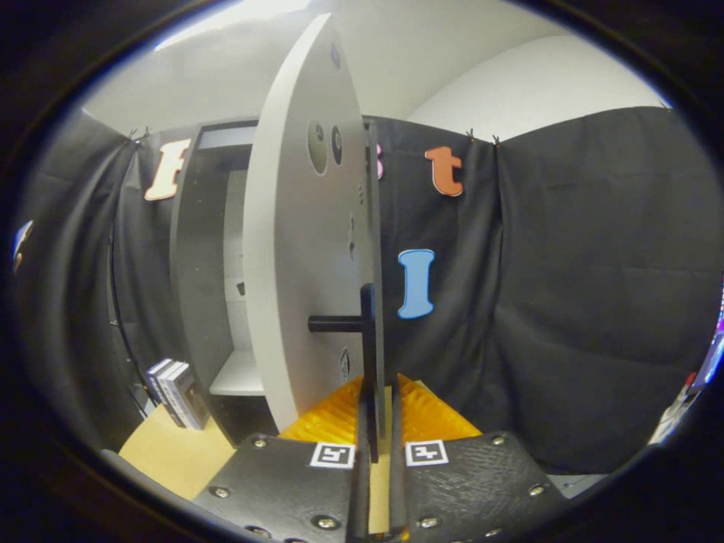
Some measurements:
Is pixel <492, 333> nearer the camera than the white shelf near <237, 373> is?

nope

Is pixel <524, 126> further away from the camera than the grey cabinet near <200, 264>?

yep

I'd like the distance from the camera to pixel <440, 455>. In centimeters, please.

5.6 cm

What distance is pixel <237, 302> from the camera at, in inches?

25.2 in

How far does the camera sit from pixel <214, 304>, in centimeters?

53.7 cm

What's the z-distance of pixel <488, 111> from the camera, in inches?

41.3 in

